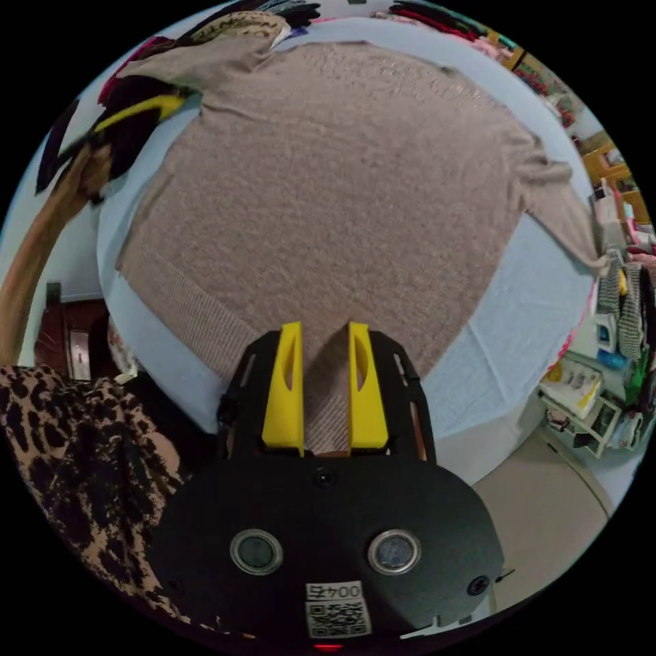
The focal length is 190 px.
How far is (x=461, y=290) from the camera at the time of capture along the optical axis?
0.142 m

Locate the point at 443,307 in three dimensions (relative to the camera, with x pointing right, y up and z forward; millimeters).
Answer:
(99, 23, 148)

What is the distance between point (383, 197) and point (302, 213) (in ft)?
0.234

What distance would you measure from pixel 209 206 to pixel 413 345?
251mm

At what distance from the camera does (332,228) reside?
14.7 cm

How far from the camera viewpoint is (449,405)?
16.6cm

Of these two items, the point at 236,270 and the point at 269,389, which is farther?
the point at 236,270

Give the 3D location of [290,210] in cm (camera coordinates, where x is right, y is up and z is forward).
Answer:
(-3.5, 11.0, 14.7)

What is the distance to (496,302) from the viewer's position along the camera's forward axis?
0.139 meters

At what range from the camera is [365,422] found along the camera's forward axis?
65 millimetres

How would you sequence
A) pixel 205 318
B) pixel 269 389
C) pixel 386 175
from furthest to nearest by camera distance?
pixel 205 318
pixel 386 175
pixel 269 389

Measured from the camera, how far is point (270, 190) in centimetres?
14.5

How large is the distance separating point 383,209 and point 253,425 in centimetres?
17.4

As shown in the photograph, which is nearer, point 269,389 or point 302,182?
point 269,389

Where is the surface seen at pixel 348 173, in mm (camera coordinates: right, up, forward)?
(17, 143, 134)

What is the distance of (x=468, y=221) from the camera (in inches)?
5.02

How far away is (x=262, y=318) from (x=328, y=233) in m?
0.096

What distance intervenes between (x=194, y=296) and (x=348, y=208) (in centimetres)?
18.1

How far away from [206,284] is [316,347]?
13.3 cm

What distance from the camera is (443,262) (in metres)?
0.140

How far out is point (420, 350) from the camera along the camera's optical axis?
15.8 centimetres

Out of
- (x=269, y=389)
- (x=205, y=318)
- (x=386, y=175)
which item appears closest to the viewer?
(x=269, y=389)
